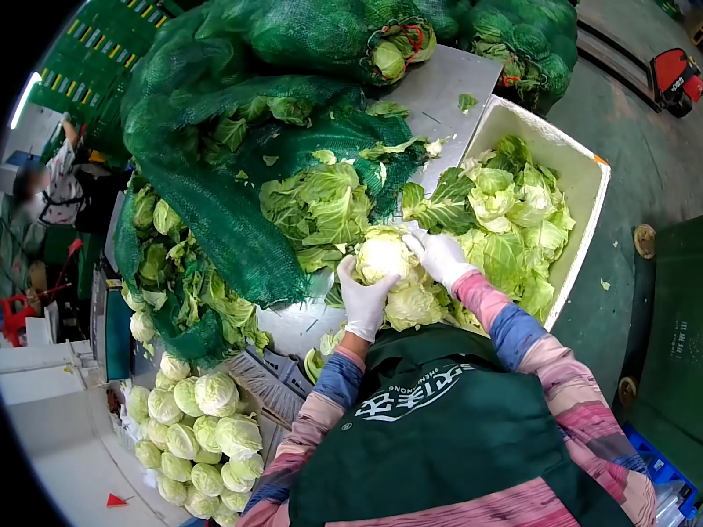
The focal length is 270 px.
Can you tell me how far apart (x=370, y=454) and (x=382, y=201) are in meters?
0.473

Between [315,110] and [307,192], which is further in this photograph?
[315,110]

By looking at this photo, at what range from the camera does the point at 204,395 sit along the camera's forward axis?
0.552 meters

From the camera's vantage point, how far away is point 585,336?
0.991 meters

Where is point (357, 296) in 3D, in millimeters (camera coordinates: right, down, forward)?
(9, 53, 434)

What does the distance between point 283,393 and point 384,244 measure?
423 millimetres

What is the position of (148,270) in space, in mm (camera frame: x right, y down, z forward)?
(-650, 19, 677)

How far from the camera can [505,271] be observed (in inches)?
21.24

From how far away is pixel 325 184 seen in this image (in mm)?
534

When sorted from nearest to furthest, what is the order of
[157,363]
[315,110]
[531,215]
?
[531,215] < [315,110] < [157,363]

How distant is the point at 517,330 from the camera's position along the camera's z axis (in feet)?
1.013

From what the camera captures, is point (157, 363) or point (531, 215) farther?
point (157, 363)

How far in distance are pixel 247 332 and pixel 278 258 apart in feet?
0.785

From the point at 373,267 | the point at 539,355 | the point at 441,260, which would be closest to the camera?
the point at 539,355

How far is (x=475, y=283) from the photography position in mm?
380

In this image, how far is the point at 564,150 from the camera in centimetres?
57.8

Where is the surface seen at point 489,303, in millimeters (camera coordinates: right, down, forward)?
(200, 59, 355)

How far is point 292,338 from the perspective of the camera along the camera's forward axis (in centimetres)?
61.9

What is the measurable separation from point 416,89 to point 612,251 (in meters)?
1.410

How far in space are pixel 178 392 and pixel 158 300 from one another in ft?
1.152

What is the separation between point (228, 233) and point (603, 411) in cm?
66.8

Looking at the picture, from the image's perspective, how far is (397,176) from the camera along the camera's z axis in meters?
0.531

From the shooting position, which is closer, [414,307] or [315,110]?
[414,307]
